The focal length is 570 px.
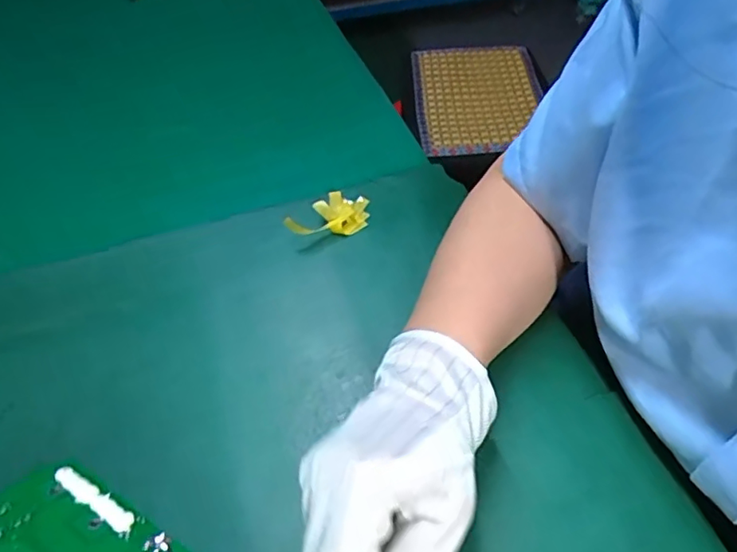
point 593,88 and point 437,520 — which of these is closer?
point 437,520

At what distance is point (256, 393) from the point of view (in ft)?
1.263

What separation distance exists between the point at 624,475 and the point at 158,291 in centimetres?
34.6

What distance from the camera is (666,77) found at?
0.868 ft

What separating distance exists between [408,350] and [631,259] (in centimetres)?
13.3

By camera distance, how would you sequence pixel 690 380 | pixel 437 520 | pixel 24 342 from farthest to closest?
pixel 24 342
pixel 690 380
pixel 437 520

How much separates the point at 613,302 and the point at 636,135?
3.87 inches

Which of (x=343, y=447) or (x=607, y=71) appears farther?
(x=607, y=71)

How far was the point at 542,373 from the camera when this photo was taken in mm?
369

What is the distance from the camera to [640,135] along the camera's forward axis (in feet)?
0.916

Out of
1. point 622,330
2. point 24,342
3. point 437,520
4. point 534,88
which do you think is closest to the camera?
point 437,520

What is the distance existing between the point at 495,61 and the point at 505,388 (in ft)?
2.737

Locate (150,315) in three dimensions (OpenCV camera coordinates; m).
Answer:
(-0.165, 0.030, 0.429)

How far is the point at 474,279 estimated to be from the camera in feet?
1.106

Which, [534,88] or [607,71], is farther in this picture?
[534,88]

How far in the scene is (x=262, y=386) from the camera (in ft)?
1.271

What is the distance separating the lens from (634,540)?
0.304m

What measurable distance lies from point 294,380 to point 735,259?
0.865ft

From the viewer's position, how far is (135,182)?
98.4 centimetres

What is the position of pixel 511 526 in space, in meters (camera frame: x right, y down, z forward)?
(0.079, 0.139, 0.314)

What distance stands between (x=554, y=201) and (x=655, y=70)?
4.53 inches

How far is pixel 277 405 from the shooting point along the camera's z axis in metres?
0.376

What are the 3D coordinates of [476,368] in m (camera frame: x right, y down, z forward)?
(0.057, 0.049, 0.300)
